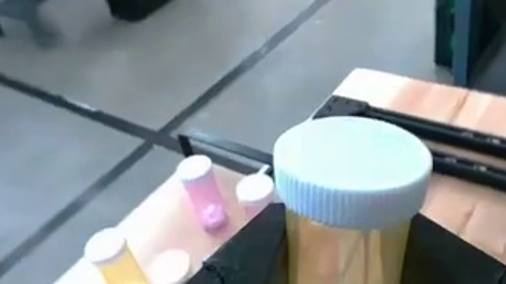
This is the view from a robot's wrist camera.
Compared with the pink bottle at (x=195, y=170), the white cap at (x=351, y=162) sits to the right in the photo.
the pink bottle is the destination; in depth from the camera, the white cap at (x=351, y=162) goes farther
